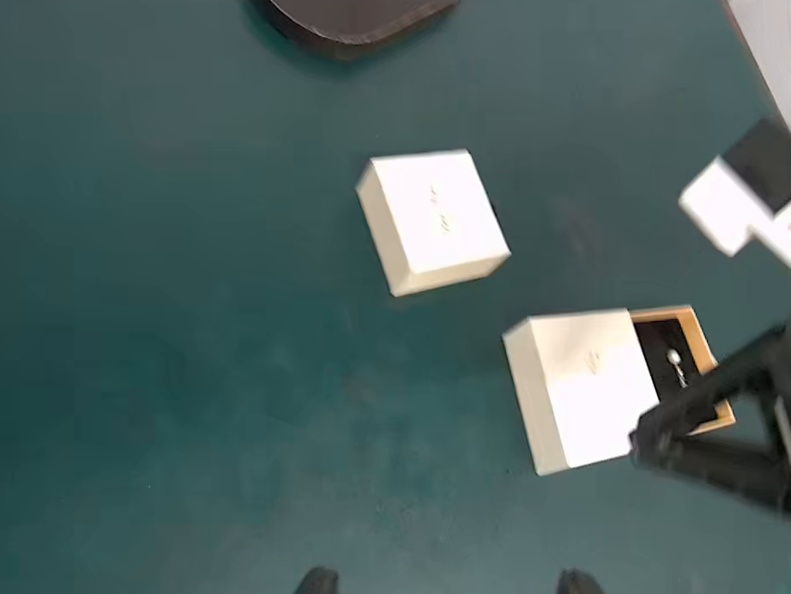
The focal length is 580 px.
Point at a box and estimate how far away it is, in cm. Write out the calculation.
Pixel: (426, 206)
Opposite edges: (410, 155), (453, 282)
Size in the image = sqrt((453 - 410)**2 + (282 - 155)**2) = 134 px
Real size ~ 8.6 cm
Distance = focal length * real size / size in the image = 580 * 8.6 / 134 = 37.2 cm
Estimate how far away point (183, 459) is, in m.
0.29
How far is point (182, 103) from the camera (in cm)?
36.9
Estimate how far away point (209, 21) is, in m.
0.40
